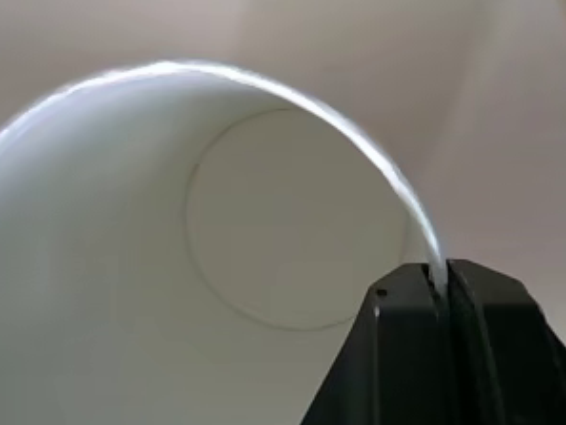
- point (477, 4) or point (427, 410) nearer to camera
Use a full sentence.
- Of point (477, 4) and point (427, 410), the shallower in depth is point (427, 410).
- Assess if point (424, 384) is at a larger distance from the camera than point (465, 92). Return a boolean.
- False
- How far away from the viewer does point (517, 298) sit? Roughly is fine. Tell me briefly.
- Point (517, 298) sits 8 cm from the camera.
